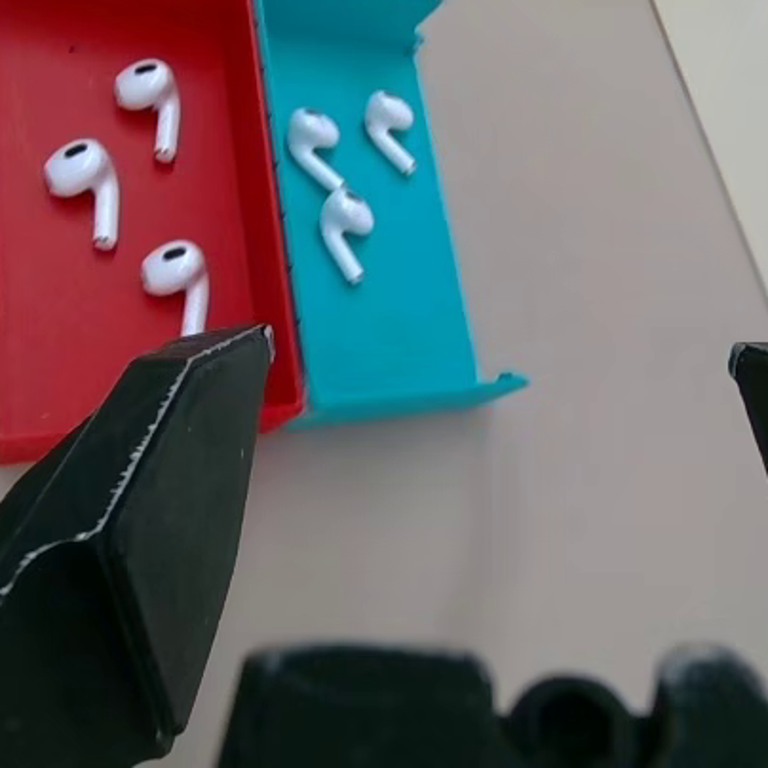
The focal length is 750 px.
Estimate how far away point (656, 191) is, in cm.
35.2
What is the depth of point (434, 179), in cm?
28.8
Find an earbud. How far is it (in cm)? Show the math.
Position in the image: (147, 82)
Endpoints: (130, 65), (177, 134)
Apparent size = √((177 - 130)² + (134 - 65)²) = 83 px
True size ≈ 2.5 cm
Distance = focal length × true size / apparent size = 750 × 2.5 / 83 = 22.6 cm
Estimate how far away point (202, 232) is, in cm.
23.7
